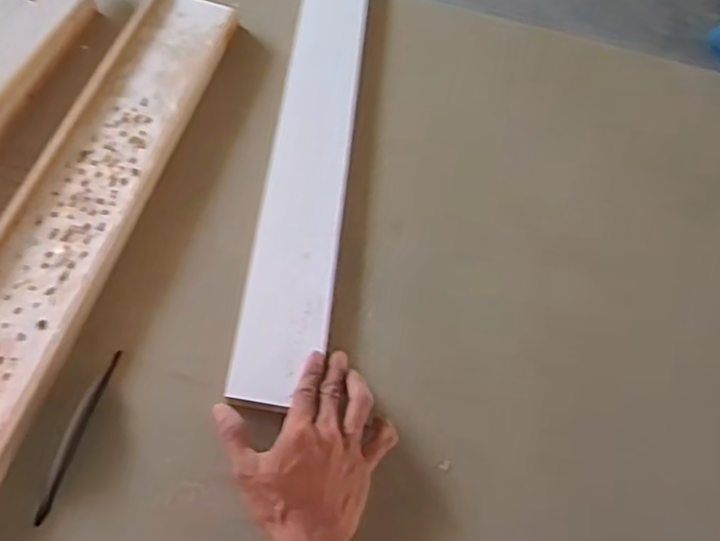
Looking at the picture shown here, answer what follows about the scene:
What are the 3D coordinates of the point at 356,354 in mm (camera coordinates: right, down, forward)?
(-6, 80, 668)

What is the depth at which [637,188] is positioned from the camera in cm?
100.0

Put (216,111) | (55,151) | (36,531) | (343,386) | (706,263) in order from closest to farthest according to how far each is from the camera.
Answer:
(36,531) → (343,386) → (55,151) → (216,111) → (706,263)

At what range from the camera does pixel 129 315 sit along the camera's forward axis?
0.636 m

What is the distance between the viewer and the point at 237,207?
2.329 ft

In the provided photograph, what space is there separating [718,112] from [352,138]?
20.60 inches

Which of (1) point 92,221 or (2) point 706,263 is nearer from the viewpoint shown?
(1) point 92,221

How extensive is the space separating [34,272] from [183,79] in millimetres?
288

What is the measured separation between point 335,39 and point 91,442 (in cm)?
55.4

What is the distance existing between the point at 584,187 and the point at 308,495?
26.49 inches

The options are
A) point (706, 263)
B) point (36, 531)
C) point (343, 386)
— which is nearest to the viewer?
point (36, 531)

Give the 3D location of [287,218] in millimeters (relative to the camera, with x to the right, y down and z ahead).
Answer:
(-77, -55, 708)

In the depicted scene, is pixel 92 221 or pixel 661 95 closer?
pixel 92 221

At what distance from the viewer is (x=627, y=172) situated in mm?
1003

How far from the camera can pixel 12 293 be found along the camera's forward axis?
61.3cm

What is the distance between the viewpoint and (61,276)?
0.631 metres

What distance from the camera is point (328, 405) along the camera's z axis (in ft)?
1.952

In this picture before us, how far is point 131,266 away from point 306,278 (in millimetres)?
173

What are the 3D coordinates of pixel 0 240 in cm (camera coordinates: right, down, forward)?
(-34.8, -2.9, 63.1)

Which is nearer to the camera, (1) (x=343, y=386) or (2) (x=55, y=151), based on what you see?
(1) (x=343, y=386)

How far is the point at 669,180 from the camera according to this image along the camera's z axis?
38.67 inches

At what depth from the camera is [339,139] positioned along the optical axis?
771 mm

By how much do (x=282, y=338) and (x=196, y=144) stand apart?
0.827ft
